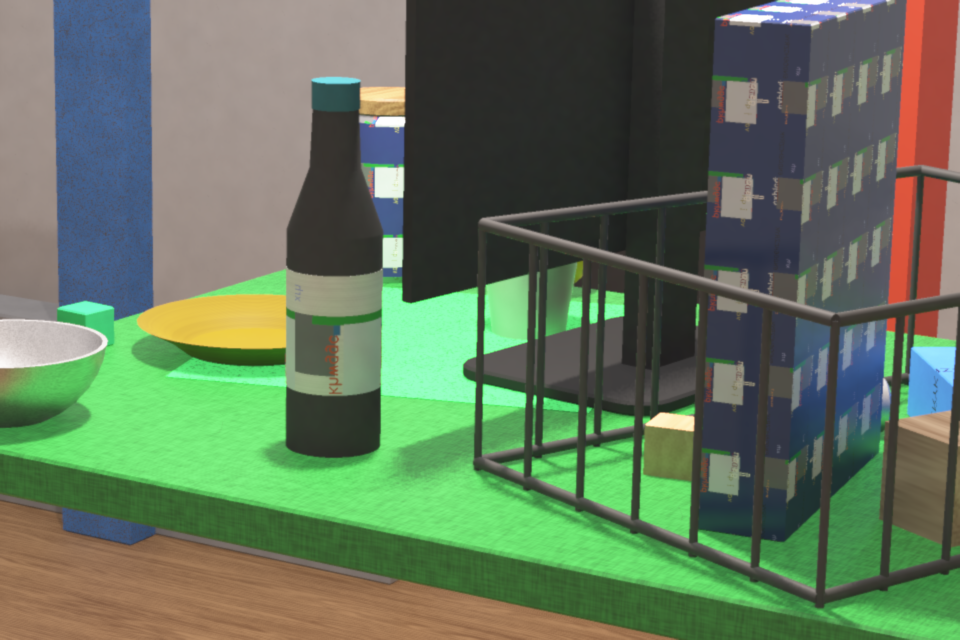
what is distance of the plate at pixel x=223, y=328 to the camera
Report lengths in m.
Roughly 1.82 m.
Can you measure the plate at pixel x=223, y=328 to the monitor at pixel x=561, y=143? Report lengths in m.
Roughly 0.34 m.
At what distance from the camera does the box at pixel x=798, y=245 appear? Report lengths in m.
Roughly 1.33 m.
What distance is there between the box at pixel x=798, y=245 and the cube at pixel x=669, y=446? Report lengths in m.
Roughly 0.20 m.
Estimate the distance that separates point x=781, y=498 and point x=692, y=306. Report lengths in m.
Roughly 0.38 m.
the depth at the cube at pixel x=669, y=446? Report lengths in m.
Roughly 1.48 m.
If I'm looking through this camera, how far away is point x=327, y=339? Report lengths in m.
Roughly 1.50 m.
Seen from the camera, which is farther off, point x=798, y=200 or the monitor at pixel x=561, y=143?
The monitor at pixel x=561, y=143.
